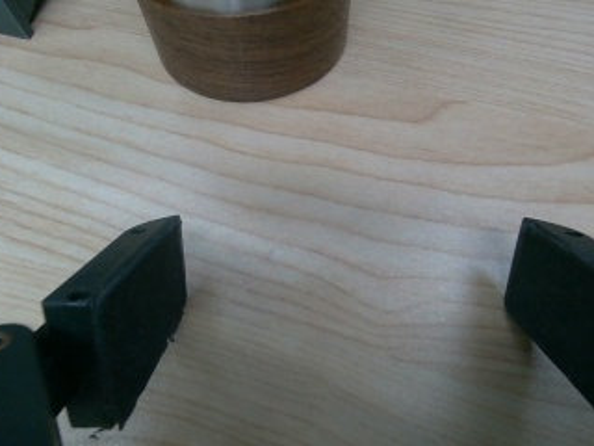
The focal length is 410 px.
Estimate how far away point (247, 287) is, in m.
0.104
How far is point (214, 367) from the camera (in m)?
0.095
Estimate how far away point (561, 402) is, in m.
0.091
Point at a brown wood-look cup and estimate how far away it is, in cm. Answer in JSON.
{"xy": [244, 56], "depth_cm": 11.7}
